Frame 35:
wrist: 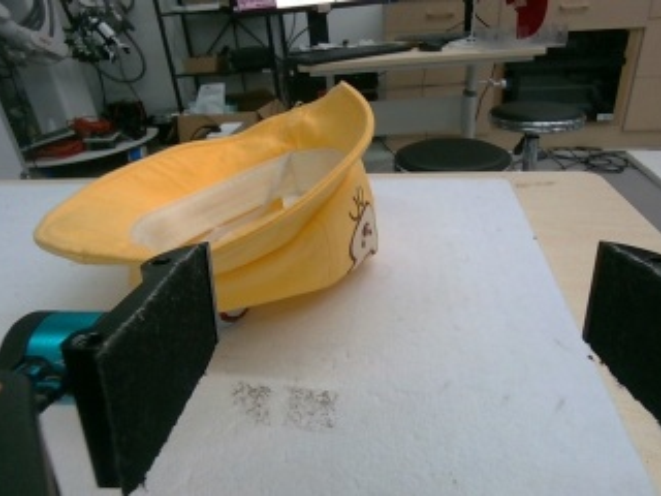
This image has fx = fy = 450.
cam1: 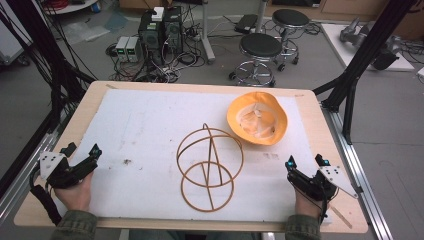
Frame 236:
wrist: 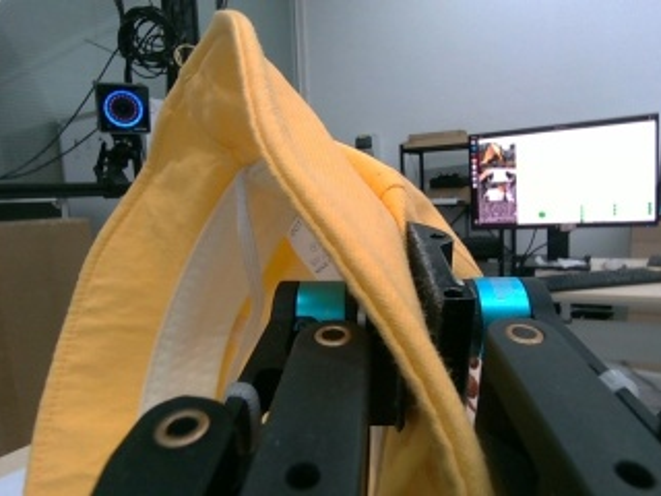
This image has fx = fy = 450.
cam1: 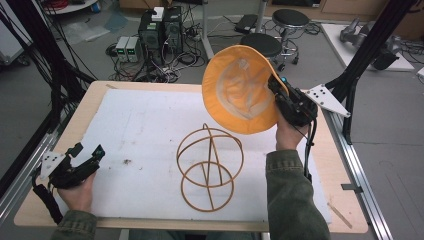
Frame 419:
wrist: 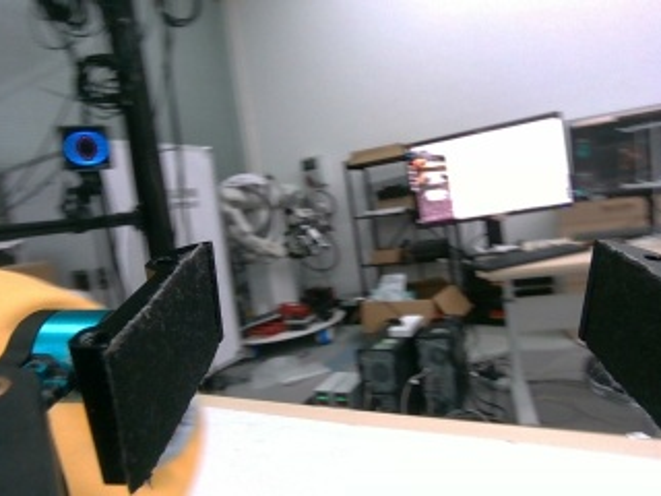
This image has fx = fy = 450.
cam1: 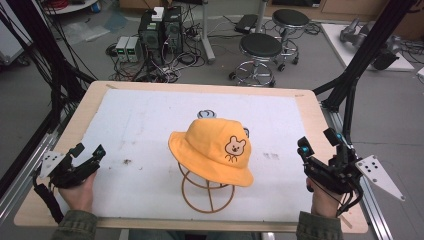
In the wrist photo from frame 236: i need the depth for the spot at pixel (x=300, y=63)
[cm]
399.0 cm
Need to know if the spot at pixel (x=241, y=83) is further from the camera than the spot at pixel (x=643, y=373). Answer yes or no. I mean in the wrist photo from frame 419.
Yes
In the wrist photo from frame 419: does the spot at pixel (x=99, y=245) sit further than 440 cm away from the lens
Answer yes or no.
No
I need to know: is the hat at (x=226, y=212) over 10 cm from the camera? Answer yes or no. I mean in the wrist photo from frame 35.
Yes
